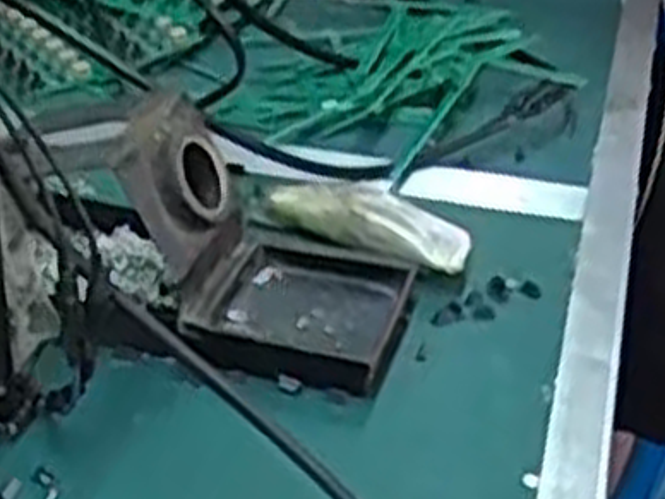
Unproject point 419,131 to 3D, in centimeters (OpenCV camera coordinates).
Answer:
(4.0, -5.5, 64.8)

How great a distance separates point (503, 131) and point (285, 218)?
0.130 meters

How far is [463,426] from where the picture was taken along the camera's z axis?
45.9 cm

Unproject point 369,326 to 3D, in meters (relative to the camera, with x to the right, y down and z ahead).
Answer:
(0.013, 0.028, 0.496)

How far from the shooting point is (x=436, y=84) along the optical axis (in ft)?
2.158

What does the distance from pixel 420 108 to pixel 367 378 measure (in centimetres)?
22.6

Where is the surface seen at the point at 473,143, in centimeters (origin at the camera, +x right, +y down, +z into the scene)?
(6.3, -4.8, 62.6)

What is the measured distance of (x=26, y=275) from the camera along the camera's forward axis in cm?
43.6

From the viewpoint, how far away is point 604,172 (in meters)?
0.620

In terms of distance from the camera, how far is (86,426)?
0.450 m

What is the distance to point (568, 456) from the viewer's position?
44.2 centimetres

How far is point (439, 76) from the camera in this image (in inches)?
26.13

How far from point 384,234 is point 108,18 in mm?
263

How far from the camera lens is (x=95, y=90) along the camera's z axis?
2.221 ft

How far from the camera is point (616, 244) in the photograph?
56.5cm
